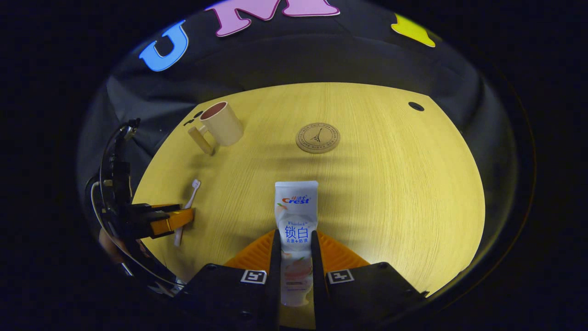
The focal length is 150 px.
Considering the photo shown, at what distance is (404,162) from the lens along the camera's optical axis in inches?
9.12

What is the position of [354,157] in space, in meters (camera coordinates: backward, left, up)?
(-0.264, -0.115, 0.025)

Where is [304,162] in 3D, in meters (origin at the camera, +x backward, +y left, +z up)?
(-0.282, -0.019, 0.014)

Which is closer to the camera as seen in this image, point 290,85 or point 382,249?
point 382,249

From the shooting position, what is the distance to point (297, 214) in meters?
0.14

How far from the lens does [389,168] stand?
0.23 metres

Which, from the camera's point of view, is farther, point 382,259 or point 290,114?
point 290,114

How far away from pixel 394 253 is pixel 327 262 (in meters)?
0.17

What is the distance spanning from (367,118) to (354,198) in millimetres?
234

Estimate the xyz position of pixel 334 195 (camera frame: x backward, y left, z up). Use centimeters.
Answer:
(-23.2, -6.6, -4.8)

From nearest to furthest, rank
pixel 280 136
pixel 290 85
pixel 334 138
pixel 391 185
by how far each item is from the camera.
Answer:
pixel 391 185 → pixel 334 138 → pixel 280 136 → pixel 290 85

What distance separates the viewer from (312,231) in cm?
13.0

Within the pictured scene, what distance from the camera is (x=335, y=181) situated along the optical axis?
24.6 centimetres

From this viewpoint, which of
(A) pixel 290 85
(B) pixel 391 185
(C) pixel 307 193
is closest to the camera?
(C) pixel 307 193

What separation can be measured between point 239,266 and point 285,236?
6.1 centimetres

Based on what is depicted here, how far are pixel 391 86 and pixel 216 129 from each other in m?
0.61

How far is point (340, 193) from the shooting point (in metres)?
0.23

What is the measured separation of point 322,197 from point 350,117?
0.24m

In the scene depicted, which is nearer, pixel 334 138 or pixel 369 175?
pixel 369 175

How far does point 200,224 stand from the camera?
24.4 centimetres

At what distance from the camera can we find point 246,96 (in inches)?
20.43

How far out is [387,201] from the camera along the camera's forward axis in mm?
204

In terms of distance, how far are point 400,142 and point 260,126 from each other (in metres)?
0.35
